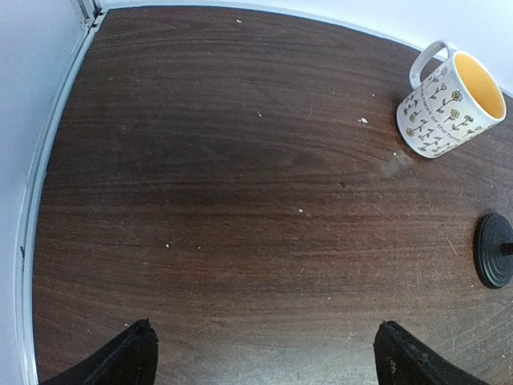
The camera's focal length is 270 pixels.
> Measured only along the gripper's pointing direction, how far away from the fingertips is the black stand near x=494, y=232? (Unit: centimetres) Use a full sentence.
For the fingertips to be even with the black stand near x=494, y=232, the arm must advance 18.2 centimetres.
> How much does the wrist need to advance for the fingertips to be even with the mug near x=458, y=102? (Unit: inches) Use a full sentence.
The mug near x=458, y=102 lies ahead of the gripper tips, along the gripper axis, by 6.5 inches.
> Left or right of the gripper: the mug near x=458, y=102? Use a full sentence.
To grasp the mug near x=458, y=102, the jaws have to slide right.
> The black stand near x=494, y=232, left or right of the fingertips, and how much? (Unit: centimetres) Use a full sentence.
The left-right offset of the black stand near x=494, y=232 with respect to the end effector is 32.4 centimetres to the right.
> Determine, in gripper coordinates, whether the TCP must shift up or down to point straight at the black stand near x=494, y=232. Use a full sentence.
To aim directly at the black stand near x=494, y=232, the end effector must shift, in its own frame, down.
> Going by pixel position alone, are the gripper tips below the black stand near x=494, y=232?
Yes.
